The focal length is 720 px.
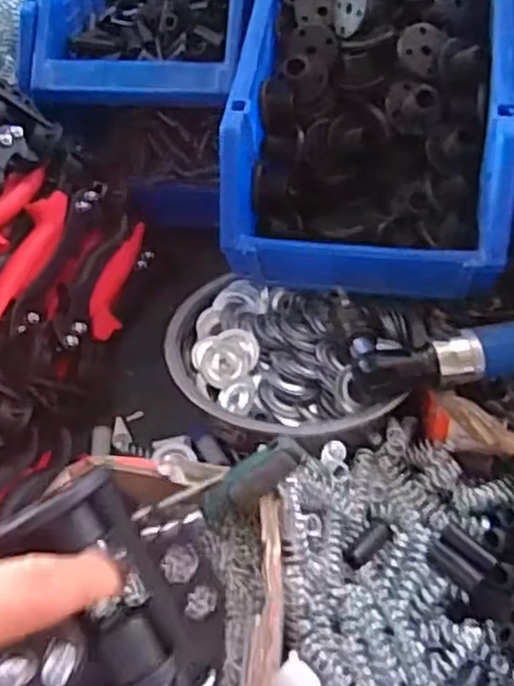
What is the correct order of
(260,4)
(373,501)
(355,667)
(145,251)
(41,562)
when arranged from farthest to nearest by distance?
1. (145,251)
2. (260,4)
3. (373,501)
4. (355,667)
5. (41,562)

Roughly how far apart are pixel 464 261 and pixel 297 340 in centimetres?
12.9

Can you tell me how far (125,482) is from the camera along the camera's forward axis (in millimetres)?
455

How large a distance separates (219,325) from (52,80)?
29.0 centimetres

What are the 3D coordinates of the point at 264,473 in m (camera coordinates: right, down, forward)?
(0.004, 0.076, 0.432)

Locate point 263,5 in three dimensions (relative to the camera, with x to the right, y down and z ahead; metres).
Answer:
(0.006, -0.269, 0.561)

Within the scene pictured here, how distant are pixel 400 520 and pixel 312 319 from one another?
0.525 feet

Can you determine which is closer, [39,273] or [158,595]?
[158,595]

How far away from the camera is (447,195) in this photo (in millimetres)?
537

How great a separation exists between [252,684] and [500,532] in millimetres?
185

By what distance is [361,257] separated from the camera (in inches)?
20.71

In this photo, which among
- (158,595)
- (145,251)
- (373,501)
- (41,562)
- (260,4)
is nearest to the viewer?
(41,562)

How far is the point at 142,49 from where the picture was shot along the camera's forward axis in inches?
25.67

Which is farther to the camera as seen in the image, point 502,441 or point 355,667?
point 502,441

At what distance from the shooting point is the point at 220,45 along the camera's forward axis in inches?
24.60

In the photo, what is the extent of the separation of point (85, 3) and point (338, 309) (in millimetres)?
439

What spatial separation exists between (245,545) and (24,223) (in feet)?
1.080

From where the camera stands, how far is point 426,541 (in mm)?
458

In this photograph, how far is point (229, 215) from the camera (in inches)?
20.40

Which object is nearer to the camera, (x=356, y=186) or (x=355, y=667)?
(x=355, y=667)

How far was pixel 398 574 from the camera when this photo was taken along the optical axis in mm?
446

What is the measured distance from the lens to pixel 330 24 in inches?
22.64

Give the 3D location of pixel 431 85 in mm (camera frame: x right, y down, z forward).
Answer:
(130, -193, 541)
